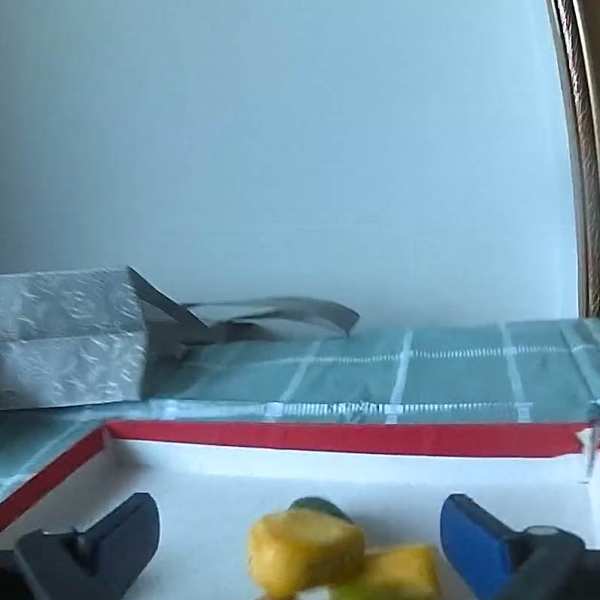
<question>Find the true width of the yellow fruit chunk seen at (300, 550). Use inches. Format: JSON</question>
<answer>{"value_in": 1.8}</answer>
<question>please estimate depth for the yellow fruit chunk seen at (300, 550)
Use inches. Format: JSON</question>
<answer>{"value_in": 7.9}</answer>
